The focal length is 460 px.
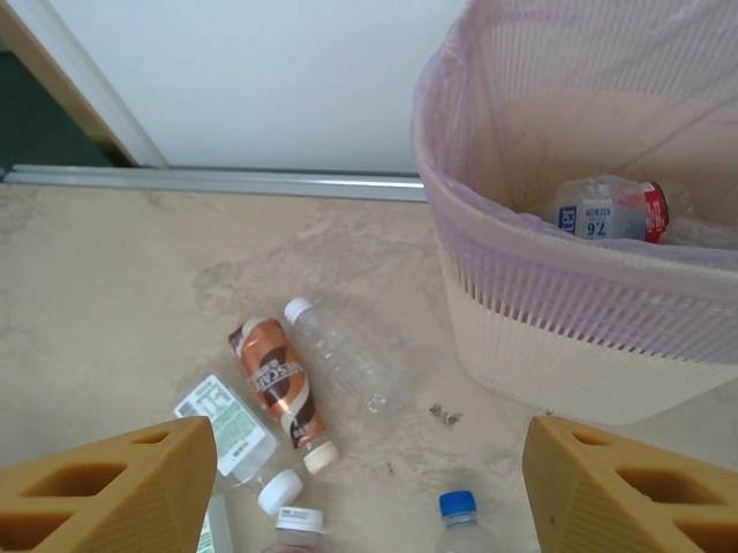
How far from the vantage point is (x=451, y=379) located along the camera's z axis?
1.537 ft

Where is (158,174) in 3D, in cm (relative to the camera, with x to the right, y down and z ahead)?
(-32.9, -15.7, 71.6)

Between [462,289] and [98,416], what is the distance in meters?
0.456

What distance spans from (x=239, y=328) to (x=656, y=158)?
42.2cm

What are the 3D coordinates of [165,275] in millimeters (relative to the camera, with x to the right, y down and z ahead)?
(-268, 3, 604)

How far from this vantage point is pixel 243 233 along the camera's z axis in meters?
0.621

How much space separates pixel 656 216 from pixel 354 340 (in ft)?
0.958

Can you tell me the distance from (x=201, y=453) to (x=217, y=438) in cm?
38.5

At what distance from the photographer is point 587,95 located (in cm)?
37.7

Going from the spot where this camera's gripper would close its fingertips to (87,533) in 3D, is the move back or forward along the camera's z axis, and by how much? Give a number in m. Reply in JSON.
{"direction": "back", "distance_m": 0.039}

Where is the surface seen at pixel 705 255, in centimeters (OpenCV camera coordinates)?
(12.9, -0.7, 17.1)

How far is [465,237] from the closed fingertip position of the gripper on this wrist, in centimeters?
14.8

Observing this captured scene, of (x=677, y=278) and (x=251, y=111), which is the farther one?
(x=251, y=111)

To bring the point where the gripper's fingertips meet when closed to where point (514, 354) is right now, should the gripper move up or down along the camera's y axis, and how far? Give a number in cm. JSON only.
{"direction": "down", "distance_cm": 2.4}

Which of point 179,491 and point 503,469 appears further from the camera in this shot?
point 503,469

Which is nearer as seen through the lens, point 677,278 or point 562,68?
point 677,278

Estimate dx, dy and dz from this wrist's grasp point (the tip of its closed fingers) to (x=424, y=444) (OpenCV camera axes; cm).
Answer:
(5.6, 13.2, 34.6)

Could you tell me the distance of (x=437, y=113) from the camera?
0.252 metres

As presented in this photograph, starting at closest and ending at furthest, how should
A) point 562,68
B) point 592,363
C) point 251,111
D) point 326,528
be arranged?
1. point 592,363
2. point 562,68
3. point 326,528
4. point 251,111

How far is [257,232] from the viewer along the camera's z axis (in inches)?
24.34

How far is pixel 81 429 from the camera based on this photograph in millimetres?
508

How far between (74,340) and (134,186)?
26.1 centimetres

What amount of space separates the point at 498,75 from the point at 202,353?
0.427m

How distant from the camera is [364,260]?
56.3cm

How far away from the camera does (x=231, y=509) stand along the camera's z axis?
438 mm

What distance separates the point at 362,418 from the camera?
18.22 inches

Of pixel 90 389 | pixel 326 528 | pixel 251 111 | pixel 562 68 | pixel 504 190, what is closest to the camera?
pixel 562 68
